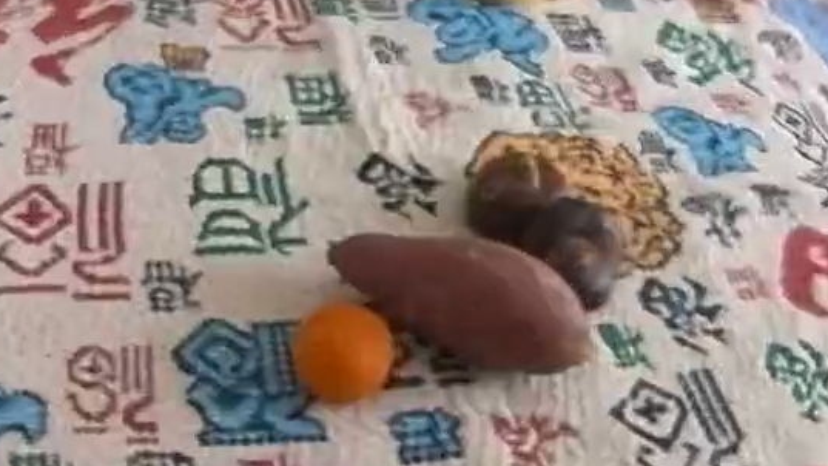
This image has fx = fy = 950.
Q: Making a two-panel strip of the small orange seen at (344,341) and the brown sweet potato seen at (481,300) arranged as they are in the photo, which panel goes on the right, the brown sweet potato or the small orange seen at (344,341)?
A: The brown sweet potato
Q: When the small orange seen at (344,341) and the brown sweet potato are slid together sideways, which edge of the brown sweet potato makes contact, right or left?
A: Left
